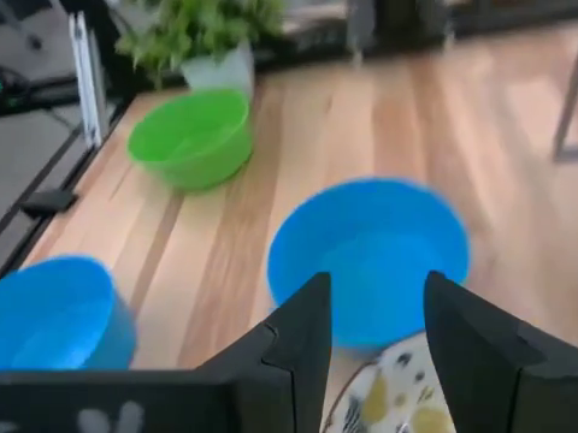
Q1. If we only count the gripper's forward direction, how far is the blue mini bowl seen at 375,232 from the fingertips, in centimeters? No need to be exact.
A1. 18

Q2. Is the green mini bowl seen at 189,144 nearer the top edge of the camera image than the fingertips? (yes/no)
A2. yes

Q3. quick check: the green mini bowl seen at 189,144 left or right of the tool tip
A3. left

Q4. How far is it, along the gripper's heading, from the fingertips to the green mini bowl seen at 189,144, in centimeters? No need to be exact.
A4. 31

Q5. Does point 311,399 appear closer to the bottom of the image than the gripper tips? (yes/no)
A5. yes

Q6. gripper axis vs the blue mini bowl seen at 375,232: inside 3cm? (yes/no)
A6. no

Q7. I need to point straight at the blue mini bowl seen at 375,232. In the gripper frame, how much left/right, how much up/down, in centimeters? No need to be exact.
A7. right 1; down 6

